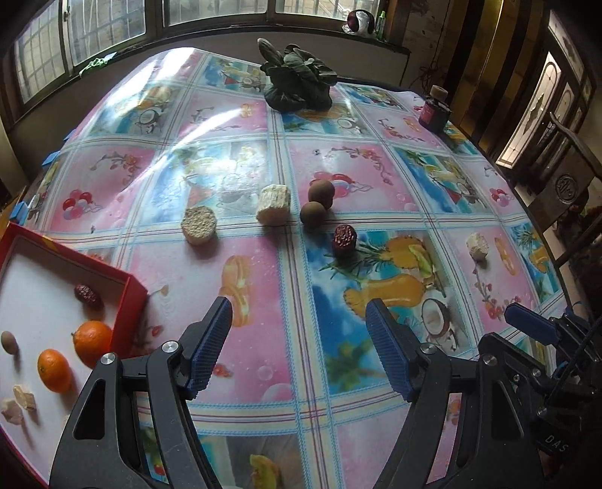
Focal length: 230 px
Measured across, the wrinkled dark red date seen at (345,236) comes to 1.9 centimetres.
